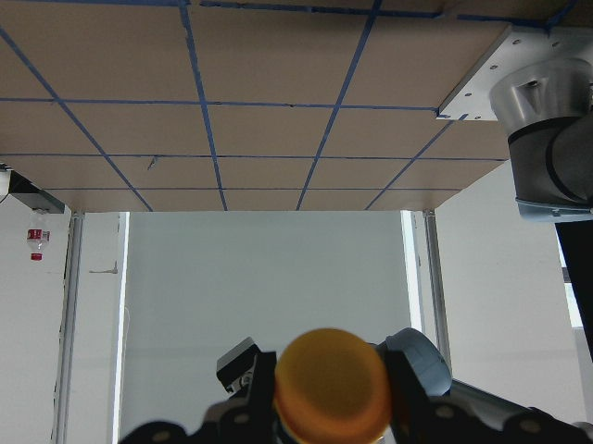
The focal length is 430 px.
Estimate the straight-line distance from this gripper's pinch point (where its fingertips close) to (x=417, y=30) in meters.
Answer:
0.549

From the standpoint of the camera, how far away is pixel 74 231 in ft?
4.404

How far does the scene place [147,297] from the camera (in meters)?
2.466

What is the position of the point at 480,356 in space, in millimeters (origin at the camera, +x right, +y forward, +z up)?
(1071, 2534, -793)

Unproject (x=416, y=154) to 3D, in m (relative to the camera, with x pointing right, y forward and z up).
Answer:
(0.278, 1.014, 0.161)

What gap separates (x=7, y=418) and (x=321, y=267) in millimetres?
1878

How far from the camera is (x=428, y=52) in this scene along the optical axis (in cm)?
63.1

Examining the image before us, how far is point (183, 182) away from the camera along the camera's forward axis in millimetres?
1155

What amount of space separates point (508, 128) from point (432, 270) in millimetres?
843

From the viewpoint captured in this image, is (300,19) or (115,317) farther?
(115,317)

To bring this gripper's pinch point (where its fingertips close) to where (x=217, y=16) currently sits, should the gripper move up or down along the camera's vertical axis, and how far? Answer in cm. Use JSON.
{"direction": "up", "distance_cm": 31.8}

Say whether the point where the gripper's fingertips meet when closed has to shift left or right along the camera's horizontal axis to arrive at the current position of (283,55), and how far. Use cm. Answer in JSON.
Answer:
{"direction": "left", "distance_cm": 3.4}

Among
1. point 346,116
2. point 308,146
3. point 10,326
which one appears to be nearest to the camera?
point 346,116

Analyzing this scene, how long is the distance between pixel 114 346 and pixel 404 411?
2.587 meters

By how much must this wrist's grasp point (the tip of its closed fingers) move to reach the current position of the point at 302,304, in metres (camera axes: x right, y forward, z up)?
(0.012, 2.358, -0.426)

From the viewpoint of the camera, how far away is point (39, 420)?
7.476 feet

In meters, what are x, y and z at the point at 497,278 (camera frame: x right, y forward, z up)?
(1.214, 2.634, -0.348)

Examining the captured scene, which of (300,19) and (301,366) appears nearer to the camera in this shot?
(301,366)

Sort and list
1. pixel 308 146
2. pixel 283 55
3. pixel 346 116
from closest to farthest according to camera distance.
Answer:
pixel 283 55
pixel 346 116
pixel 308 146

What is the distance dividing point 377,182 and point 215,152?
0.479 metres

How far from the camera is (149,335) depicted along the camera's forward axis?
2.426m

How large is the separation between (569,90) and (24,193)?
132.8 centimetres

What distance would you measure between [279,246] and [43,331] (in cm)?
138.8

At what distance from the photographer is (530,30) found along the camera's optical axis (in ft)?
1.906

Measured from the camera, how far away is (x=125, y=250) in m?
2.515

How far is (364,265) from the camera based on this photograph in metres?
2.589

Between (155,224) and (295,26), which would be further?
(155,224)
